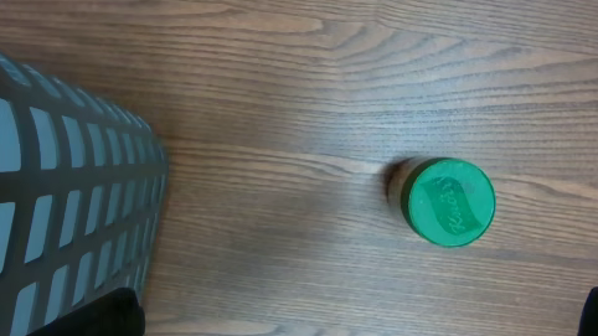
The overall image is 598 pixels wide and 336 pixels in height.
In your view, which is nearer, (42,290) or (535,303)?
(42,290)

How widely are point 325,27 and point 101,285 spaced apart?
0.881 feet

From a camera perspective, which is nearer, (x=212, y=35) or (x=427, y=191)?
(x=427, y=191)

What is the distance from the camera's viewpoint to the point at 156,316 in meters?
0.384

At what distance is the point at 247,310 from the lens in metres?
0.379

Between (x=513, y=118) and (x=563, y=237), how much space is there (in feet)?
0.412

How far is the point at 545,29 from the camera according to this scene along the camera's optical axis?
0.356 meters

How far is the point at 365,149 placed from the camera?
36.8cm

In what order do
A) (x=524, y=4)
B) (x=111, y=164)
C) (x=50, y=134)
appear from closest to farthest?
(x=50, y=134) < (x=111, y=164) < (x=524, y=4)

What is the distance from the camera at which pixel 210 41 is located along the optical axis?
370 mm

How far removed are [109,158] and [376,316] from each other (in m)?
0.271

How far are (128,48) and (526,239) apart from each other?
1.337 feet

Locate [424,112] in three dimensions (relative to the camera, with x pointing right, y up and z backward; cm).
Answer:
(11.7, 5.2, -36.4)

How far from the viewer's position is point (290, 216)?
1.225 ft

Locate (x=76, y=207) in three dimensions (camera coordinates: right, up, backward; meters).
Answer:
(-0.099, -0.018, -0.191)

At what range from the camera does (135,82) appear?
1.230 ft

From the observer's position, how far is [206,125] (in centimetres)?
37.4

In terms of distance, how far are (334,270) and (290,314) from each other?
0.057 metres

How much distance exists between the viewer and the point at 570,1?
1.162ft

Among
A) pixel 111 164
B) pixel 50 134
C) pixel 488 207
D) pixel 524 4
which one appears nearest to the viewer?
pixel 50 134

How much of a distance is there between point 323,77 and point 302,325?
23.1cm

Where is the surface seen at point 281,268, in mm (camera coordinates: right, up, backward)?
(-16, -93, -376)
